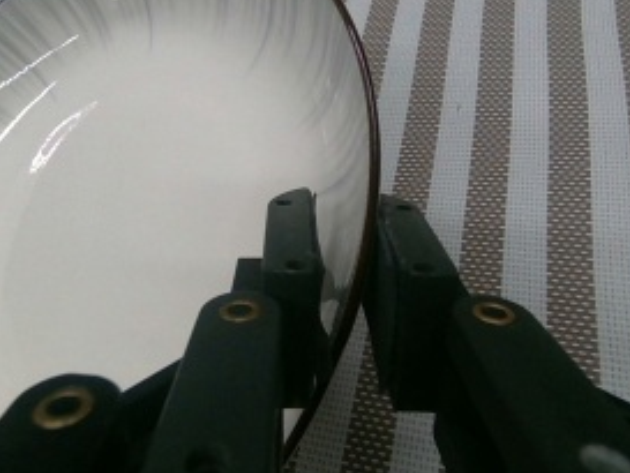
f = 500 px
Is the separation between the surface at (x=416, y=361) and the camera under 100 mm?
yes
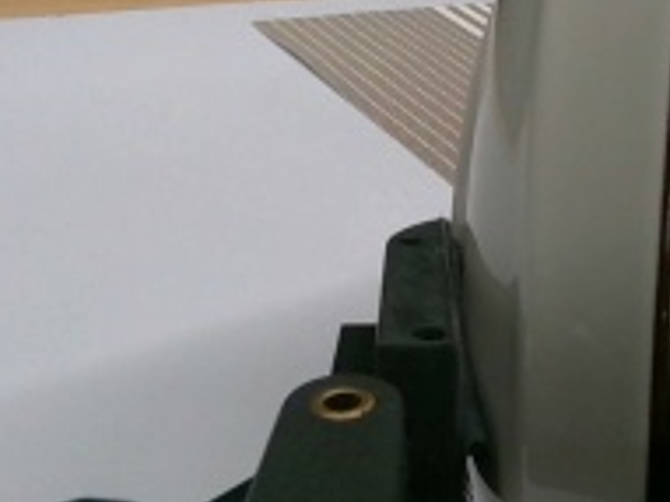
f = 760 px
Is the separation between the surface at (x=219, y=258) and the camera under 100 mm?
no
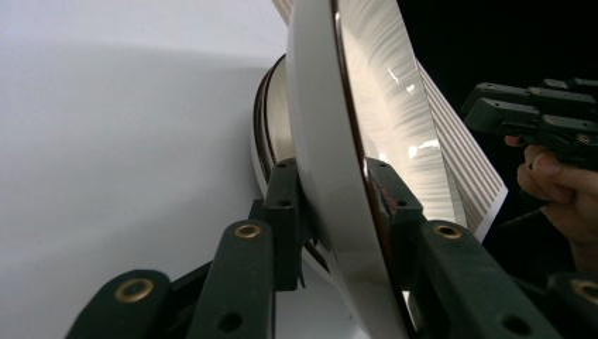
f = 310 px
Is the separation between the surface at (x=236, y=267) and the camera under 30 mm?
no
